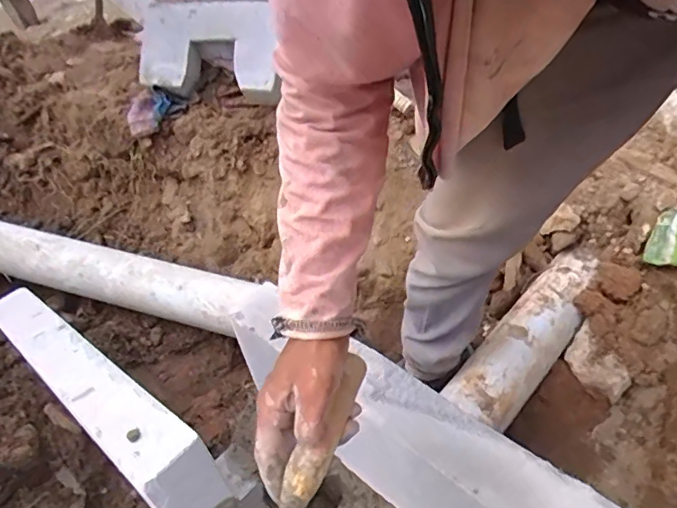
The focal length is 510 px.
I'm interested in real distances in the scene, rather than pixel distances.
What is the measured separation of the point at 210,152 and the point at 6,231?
0.50 meters

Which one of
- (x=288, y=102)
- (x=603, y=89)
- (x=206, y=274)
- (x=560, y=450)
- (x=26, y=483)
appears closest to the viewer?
(x=288, y=102)

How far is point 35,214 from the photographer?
1.35 meters

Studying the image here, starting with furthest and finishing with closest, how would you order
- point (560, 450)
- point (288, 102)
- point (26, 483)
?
point (560, 450) → point (26, 483) → point (288, 102)

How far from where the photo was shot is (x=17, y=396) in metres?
0.91

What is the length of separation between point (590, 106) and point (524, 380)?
1.633 feet

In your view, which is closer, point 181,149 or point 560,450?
point 560,450

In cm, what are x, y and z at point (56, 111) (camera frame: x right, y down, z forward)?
(-73.8, -37.1, 130.5)

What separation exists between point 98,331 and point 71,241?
0.21 meters

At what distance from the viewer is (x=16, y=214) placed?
1.34 meters

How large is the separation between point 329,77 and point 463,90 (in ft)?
0.36

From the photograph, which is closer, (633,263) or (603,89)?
(603,89)

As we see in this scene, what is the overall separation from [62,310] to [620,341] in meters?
1.12

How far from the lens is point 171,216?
119.0cm

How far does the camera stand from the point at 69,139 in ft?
4.20

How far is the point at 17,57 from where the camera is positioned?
1.54 m

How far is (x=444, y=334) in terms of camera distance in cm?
84.0

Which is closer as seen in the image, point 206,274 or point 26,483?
point 26,483

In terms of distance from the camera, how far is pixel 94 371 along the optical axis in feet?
2.26

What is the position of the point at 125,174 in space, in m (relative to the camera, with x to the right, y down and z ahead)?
(-0.518, -0.193, 1.221)

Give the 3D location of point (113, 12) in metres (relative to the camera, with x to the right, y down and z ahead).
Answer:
(-0.770, -0.823, 1.714)

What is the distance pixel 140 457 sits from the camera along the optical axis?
0.55 metres

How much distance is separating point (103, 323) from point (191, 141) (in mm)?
441
